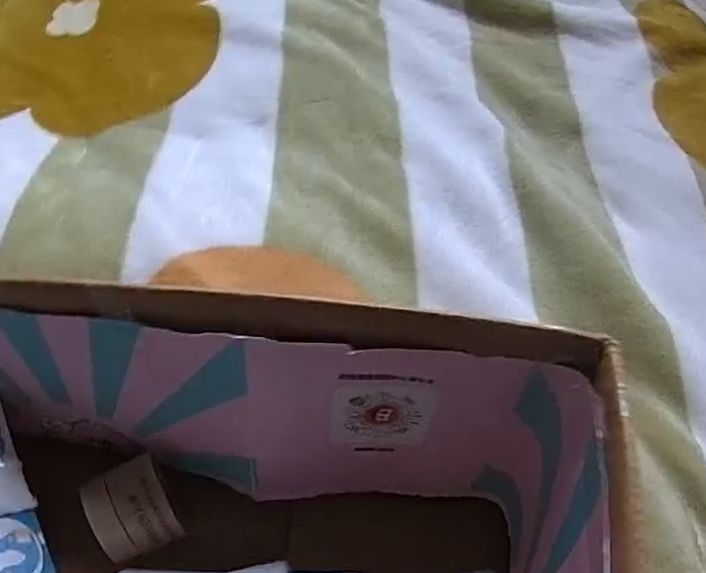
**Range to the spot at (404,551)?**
211 millimeters

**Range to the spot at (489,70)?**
395 millimeters

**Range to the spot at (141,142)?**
315 millimeters

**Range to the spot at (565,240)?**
301 millimeters

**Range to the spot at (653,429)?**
229 millimeters

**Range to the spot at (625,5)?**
488 millimeters

